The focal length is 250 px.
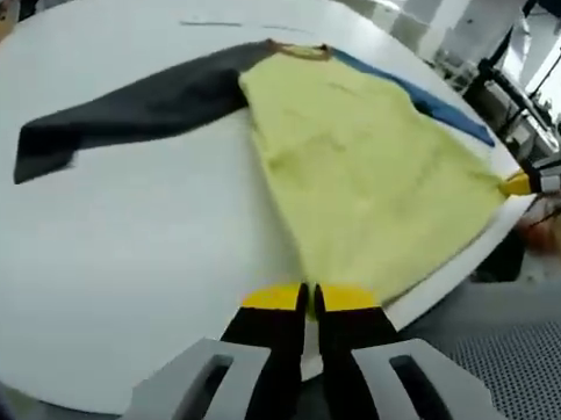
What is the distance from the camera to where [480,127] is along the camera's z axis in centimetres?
42.9

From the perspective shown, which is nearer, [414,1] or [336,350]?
[336,350]

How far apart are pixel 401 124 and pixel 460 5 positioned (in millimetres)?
4448

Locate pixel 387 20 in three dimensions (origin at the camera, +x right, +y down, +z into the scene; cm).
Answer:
(126.3, -230.9, 214.1)

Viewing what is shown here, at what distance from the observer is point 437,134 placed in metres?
0.305

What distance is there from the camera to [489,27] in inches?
80.36

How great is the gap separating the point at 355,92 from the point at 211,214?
278mm

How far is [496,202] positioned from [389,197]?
0.664 ft

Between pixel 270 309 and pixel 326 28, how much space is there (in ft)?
2.244

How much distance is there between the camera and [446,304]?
0.589 feet

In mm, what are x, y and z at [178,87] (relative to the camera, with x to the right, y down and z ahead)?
(-124, -138, 246)

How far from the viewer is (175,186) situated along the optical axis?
187 millimetres

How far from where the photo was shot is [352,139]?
0.814 ft

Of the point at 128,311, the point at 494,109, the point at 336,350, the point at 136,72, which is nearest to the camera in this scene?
the point at 336,350

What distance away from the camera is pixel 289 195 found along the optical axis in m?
0.197

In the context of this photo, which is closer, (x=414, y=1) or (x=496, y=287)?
(x=496, y=287)

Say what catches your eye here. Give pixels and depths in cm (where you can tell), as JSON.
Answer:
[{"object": "white table", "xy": [101, 243], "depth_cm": 14.7}, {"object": "grey mesh chair", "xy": [532, 359]}, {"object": "blue sleeve", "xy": [438, 108], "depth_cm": 39.8}, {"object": "dark grey sleeve", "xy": [124, 115], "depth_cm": 20.6}]

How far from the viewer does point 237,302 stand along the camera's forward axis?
154 mm
